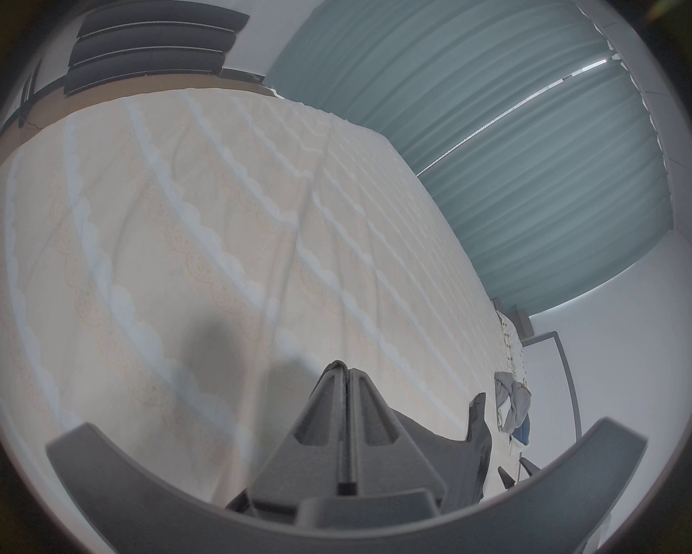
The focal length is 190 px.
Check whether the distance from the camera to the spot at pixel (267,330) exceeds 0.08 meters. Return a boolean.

true

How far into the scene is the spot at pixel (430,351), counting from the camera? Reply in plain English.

Depth: 0.276 meters.

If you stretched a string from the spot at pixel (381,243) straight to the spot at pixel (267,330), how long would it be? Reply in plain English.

About 0.228 meters, straight-line.

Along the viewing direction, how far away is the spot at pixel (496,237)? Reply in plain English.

Roughly 1.182 meters from the viewpoint.

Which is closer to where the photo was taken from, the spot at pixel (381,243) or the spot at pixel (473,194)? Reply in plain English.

The spot at pixel (381,243), it seems.

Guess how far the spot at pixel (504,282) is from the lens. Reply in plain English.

Somewhere near 1.338 meters.

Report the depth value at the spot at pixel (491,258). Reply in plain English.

Approximately 1.283 meters.

